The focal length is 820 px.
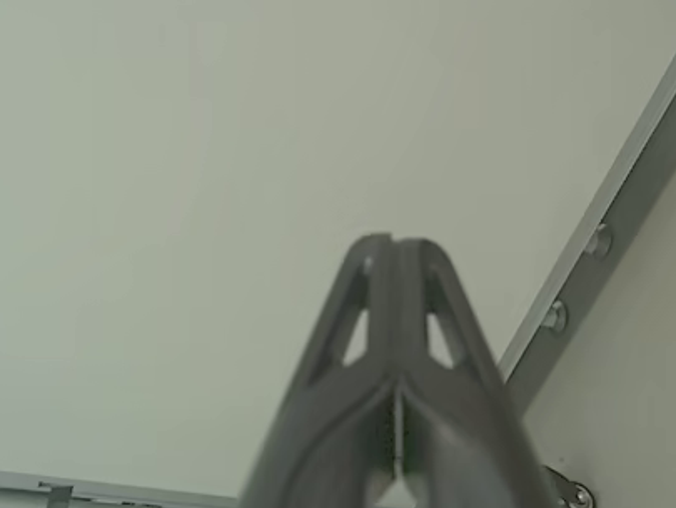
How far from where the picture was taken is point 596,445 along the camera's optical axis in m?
0.815

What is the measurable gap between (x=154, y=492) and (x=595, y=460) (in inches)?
18.46

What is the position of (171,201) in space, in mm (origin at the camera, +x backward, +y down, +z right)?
(-711, -46, -143)

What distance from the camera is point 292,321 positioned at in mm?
809

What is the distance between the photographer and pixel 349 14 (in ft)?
2.062

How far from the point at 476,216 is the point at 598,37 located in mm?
194

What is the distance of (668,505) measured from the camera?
0.704m

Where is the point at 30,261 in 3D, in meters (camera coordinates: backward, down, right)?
(-0.731, 0.006, -0.269)

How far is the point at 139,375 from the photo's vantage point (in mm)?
824

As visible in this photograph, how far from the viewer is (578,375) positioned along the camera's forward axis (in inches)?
33.99

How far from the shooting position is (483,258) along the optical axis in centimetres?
78.7

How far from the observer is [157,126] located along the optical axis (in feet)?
2.193

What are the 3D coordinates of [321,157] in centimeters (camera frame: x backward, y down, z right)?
(-70.2, -8.3, -1.4)

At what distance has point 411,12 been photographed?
2.072 ft

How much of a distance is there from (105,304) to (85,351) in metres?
0.062

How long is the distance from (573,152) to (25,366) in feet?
1.807
